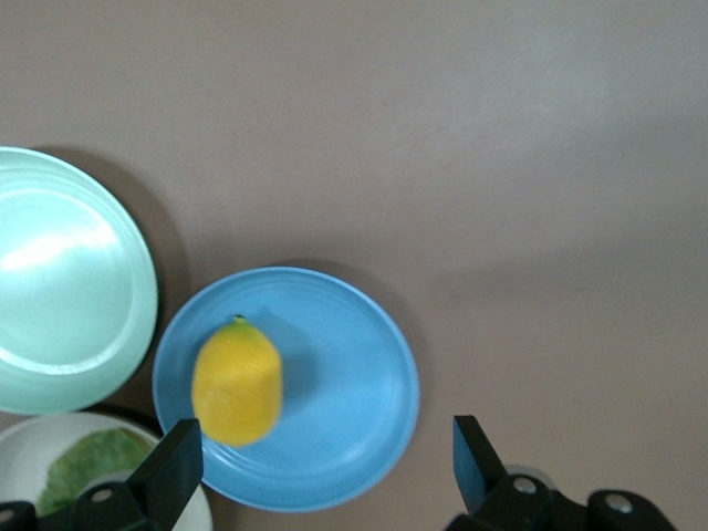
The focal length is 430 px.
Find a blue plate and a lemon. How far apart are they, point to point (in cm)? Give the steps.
Blue plate: at (343, 431), depth: about 34.1 cm
Lemon: at (237, 381), depth: about 28.3 cm
Offset across the image: about 8.8 cm
Depth offset = 34.1 - 28.3 = 5.8 cm
Total distance = sqrt(offset across the image^2 + depth offset^2) = sqrt(8.8^2 + 5.8^2) = 10.5 cm
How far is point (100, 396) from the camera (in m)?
0.325
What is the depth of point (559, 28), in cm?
28.8
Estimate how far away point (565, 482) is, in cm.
35.6
